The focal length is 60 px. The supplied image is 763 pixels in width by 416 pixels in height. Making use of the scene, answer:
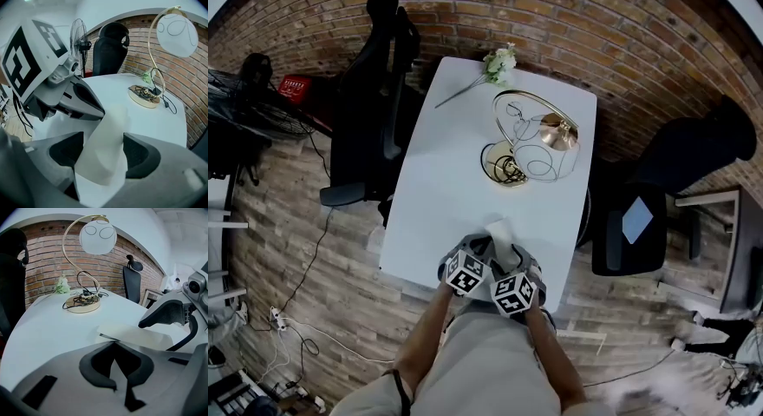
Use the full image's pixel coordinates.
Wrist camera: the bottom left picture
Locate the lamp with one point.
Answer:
[97, 236]

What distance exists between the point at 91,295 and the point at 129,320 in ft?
0.65

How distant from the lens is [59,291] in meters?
0.43

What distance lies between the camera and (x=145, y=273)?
1.00m

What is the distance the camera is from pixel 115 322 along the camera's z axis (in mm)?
189

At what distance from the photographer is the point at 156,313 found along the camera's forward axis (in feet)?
0.30

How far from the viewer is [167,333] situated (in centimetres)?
13.2

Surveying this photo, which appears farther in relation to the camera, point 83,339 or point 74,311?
point 74,311

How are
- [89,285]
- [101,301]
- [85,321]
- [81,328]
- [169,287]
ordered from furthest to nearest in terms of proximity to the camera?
[169,287]
[89,285]
[101,301]
[85,321]
[81,328]

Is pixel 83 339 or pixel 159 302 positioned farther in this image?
pixel 83 339

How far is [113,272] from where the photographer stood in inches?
27.85

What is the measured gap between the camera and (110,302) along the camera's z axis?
1.050 feet

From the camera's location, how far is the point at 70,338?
0.14m

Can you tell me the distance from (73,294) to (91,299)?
0.26 metres

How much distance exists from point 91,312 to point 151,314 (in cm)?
19.6

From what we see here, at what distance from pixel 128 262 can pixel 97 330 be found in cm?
92.8

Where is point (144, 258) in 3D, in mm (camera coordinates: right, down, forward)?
(734, -1067, 785)

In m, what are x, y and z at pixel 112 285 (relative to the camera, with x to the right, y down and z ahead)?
(0.114, -0.368, 0.808)
